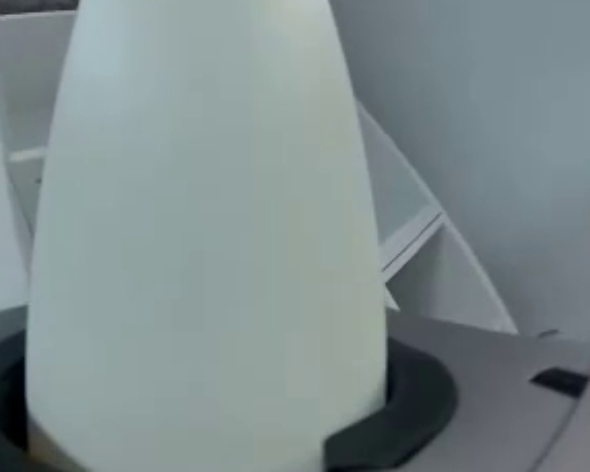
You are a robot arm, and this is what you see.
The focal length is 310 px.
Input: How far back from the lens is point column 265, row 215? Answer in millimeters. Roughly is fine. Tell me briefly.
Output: Maybe 62 mm.
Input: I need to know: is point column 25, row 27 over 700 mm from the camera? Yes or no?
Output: No.
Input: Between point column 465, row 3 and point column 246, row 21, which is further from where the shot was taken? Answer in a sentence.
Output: Point column 465, row 3 is deeper.
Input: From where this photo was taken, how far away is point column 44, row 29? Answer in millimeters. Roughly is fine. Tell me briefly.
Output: Looks like 349 mm.
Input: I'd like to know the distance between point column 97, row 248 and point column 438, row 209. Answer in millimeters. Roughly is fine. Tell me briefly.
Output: Close to 696 mm.
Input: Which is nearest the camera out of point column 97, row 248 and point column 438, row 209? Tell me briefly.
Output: Point column 97, row 248, it seems.
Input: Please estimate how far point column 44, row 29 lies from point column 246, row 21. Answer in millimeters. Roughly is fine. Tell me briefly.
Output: About 589 mm, straight-line.
